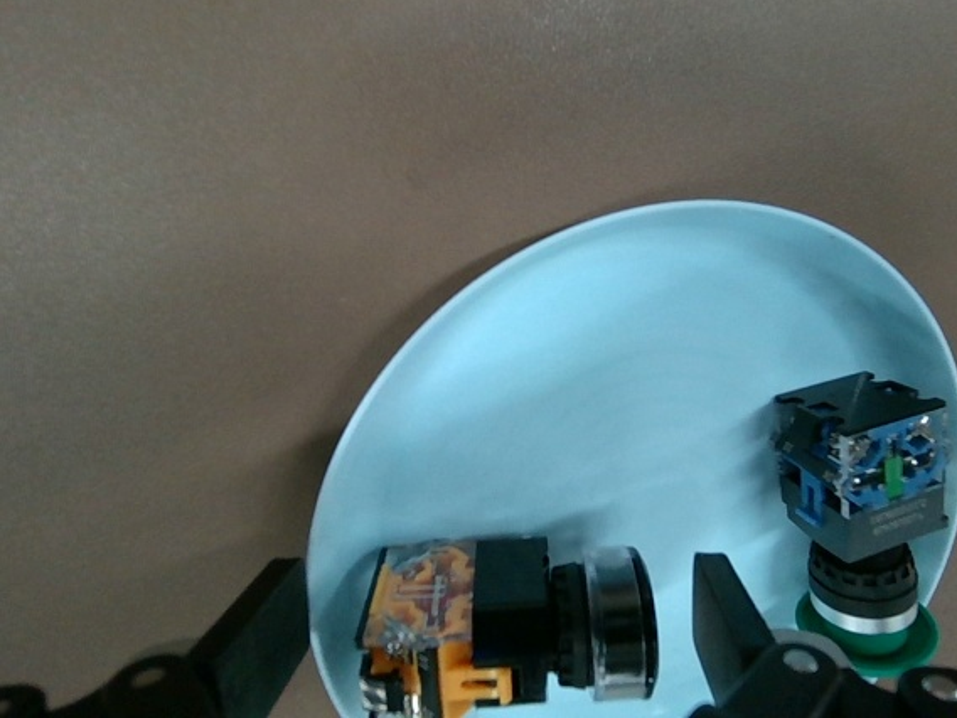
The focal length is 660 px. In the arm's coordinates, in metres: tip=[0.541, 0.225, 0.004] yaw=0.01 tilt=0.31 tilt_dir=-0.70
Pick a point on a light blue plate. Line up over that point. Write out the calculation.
Light blue plate: at (578, 401)
Going straight down, the gripper lands at: (503, 567)
Gap right in the picture ≈ 0.024 m
Gap up in the picture ≈ 0.037 m
Picture right, in the arm's axes = (cos(yaw), sin(yaw)) = (cos(0.01), sin(0.01)) = (1.000, 0.010)
Picture up, in the arm's axes = (-sin(yaw), cos(yaw)) = (-0.010, 1.000)
Move = gap right × picture right + gap up × picture up = 0.024 × (1.000, 0.010) + 0.037 × (-0.010, 1.000) = (0.024, 0.037) m
Goal = tip + move = (0.541, 0.225) + (0.024, 0.037) = (0.565, 0.262) m
Distance to move = √(0.024² + 0.037²) = 0.044 m
Lined up to begin with (within 0.02 m)? 0.044 ≥ 0.02, so no
